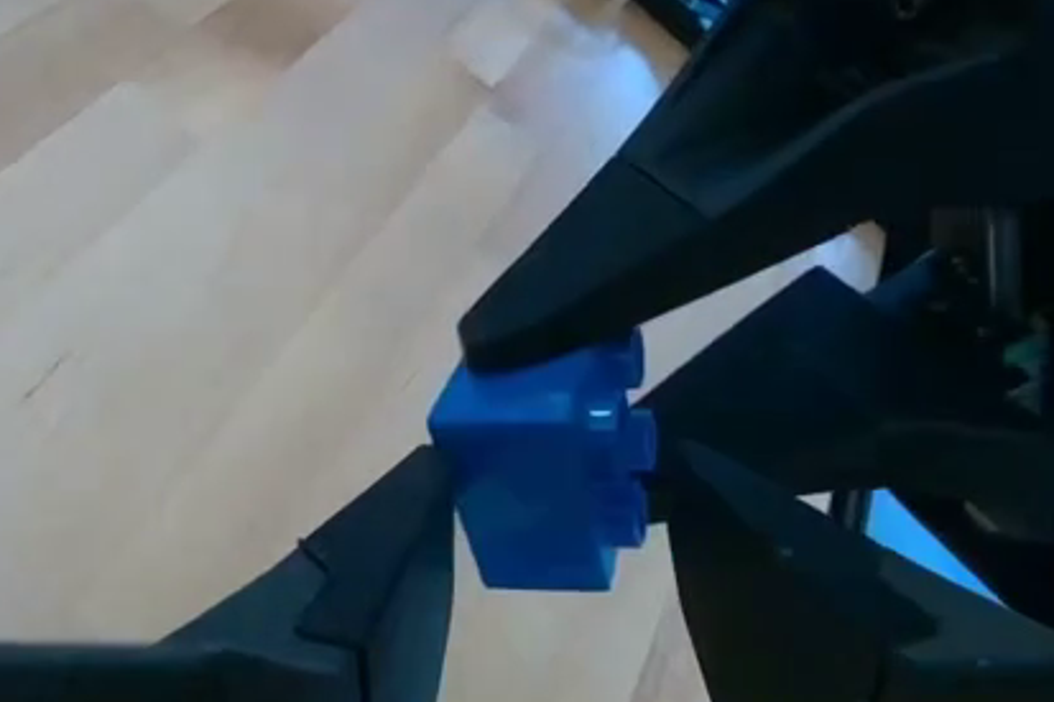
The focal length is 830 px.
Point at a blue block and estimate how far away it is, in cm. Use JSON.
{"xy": [544, 437], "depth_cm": 10.9}
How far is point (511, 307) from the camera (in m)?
0.12
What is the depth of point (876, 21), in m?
0.11
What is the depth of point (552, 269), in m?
0.12
